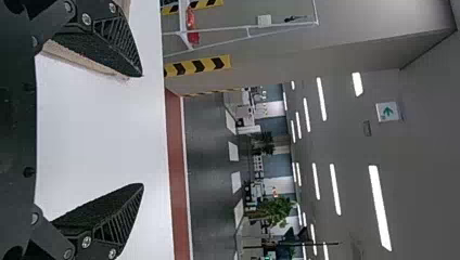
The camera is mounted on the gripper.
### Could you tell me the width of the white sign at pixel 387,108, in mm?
231 millimetres

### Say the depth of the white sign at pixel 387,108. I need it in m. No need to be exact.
2.78 metres

